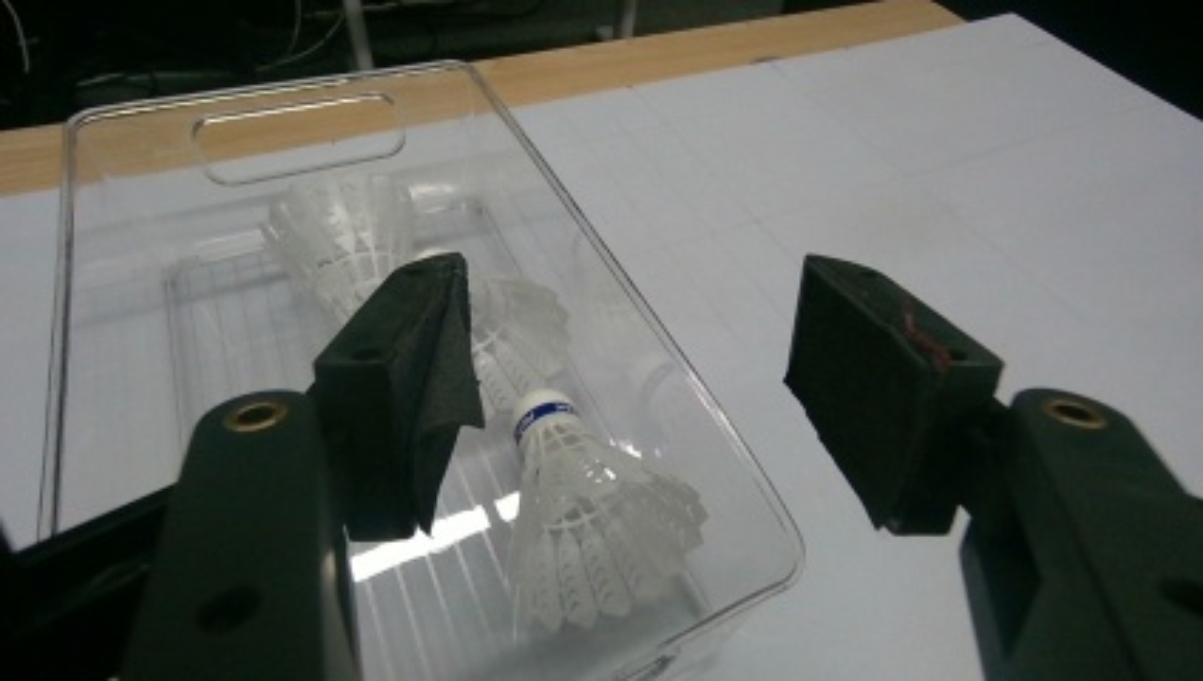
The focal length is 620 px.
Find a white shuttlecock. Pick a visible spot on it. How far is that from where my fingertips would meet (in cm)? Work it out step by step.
Where the fingertips would meet: at (629, 314), depth ≈ 10.8 cm
White shuttlecock: at (608, 526), depth ≈ 17.3 cm
Forward = object depth - fingertip depth = 17.3 - 10.8 = 6.5 cm
Right of the fingertips ≈ -0.3 cm
Down from the fingertips ≈ 5.6 cm
Total distance = √(forward² + right² + down²) = √(6.5² + (-0.3)² + 5.6²) = 8.6 cm
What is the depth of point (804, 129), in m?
0.412
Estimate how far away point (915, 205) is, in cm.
37.1
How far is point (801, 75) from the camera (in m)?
0.460
